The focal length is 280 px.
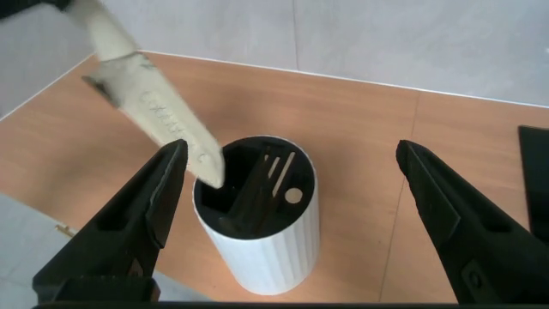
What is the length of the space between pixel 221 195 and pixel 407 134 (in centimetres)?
40.9

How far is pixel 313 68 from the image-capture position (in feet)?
2.375

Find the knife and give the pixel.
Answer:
(159,116)

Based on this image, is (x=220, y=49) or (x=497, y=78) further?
(x=220, y=49)

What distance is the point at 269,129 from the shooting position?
64.4 cm

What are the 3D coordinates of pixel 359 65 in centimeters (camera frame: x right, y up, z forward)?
(20.1, 20.6, 65.8)

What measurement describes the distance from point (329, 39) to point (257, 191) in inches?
17.76

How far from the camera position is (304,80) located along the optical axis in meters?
0.738

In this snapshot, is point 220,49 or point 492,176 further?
point 220,49

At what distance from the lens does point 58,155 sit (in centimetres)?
72.2

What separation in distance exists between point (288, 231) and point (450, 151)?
386mm

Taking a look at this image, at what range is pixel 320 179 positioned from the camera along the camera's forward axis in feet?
1.752

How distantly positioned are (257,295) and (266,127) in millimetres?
358

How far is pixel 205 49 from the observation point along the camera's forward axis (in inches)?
32.32

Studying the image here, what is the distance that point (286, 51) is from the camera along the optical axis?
71.5cm

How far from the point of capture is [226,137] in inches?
25.51

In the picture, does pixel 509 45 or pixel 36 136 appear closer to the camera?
pixel 509 45

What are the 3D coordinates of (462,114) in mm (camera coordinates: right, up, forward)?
(392, 81, 579)
